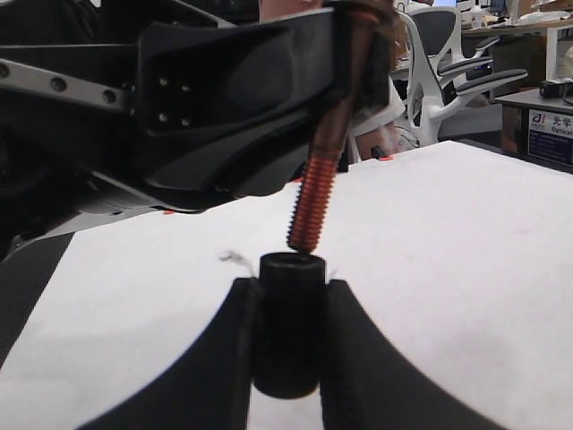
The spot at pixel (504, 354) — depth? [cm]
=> The camera is 26.6 centimeters from the spot at pixel (504, 354).
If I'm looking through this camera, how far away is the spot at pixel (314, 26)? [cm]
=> 10.6 centimeters or so.
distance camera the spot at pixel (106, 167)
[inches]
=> Close to 5.7 inches.
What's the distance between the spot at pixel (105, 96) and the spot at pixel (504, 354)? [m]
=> Roughly 0.260 meters.
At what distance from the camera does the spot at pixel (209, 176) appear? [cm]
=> It's about 14.7 centimeters away.
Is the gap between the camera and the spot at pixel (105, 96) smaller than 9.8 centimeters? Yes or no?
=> No.
